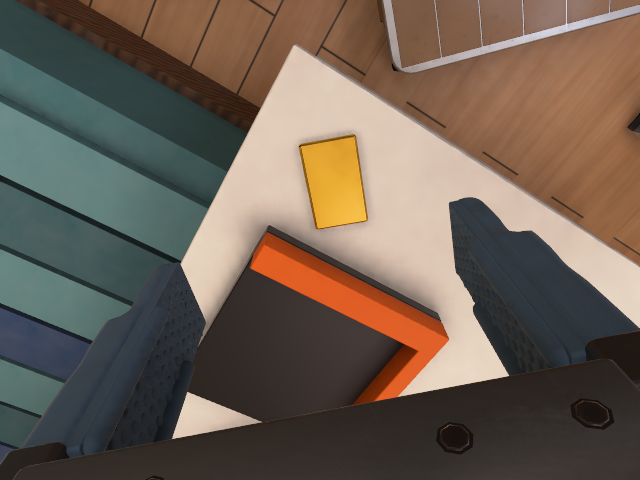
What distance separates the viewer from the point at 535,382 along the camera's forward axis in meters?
0.061

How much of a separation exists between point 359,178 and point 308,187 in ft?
0.165

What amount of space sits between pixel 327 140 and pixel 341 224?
8.7 centimetres

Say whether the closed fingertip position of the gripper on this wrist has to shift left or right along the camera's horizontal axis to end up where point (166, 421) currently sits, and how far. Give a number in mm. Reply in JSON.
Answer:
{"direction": "left", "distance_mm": 42}

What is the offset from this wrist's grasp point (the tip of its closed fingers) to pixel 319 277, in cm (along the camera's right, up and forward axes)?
(0.0, -2.7, 25.8)

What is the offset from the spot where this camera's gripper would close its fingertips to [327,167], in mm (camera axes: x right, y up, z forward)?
(7, 79, 253)

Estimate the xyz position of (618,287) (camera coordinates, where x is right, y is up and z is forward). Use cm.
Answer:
(33.4, -5.3, 47.6)

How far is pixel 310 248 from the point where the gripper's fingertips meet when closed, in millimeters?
290

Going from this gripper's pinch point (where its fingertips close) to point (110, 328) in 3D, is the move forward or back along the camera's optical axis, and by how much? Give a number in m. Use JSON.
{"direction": "back", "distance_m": 0.034}

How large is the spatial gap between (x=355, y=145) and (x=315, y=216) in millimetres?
81

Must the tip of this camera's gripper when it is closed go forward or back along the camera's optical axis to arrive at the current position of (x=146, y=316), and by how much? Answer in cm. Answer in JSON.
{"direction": "back", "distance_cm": 3.1}

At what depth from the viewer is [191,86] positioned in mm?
882

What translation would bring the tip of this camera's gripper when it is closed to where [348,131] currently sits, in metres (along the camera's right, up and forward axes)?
(0.027, 0.111, 0.244)

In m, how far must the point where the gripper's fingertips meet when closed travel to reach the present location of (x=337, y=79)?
0.271

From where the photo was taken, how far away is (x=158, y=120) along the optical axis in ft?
2.234

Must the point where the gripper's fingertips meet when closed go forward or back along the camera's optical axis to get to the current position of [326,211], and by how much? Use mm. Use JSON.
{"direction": "forward", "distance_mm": 273}

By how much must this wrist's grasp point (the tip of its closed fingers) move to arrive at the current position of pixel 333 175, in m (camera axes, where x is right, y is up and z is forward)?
(0.013, 0.071, 0.257)

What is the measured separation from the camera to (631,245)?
1.311m

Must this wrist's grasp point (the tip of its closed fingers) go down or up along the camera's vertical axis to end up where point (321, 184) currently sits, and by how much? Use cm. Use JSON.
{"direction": "up", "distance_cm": 6.3}

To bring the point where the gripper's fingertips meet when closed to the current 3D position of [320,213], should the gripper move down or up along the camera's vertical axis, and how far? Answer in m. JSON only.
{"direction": "up", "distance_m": 0.036}
